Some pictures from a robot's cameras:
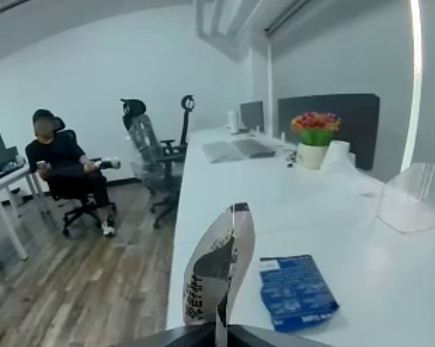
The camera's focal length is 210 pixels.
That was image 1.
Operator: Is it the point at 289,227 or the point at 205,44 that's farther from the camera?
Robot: My answer is the point at 205,44.
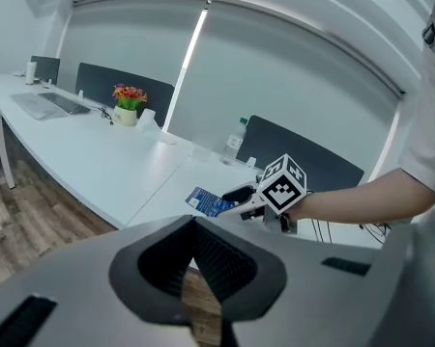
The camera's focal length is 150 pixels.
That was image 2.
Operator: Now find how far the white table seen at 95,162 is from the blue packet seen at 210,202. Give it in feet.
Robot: Roughly 1.0 feet.
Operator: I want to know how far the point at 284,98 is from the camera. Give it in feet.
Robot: It's roughly 2.8 feet from the lens.
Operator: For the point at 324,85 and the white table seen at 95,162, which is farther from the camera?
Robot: The point at 324,85, by depth.
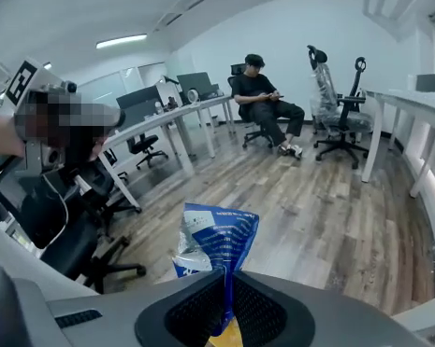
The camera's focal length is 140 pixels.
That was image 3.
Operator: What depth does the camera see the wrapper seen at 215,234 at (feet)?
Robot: Looks like 0.4 feet.
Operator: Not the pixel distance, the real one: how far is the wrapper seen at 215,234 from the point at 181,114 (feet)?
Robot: Roughly 5.6 feet.
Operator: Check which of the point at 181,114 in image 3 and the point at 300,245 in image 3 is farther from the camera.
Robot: That would be the point at 181,114 in image 3.
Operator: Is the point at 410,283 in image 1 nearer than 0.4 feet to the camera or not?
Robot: No
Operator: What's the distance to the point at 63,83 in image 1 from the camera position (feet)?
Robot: About 9.2 feet from the camera.
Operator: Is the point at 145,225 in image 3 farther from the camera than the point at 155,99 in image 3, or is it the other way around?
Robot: The farther one is the point at 155,99 in image 3.
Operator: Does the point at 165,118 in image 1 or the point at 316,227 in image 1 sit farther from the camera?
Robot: I'd go with the point at 165,118 in image 1.
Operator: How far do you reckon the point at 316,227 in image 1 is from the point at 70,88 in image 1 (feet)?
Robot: I'd say 12.1 feet.
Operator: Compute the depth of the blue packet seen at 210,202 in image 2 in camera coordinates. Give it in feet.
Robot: Maybe 1.2 feet.
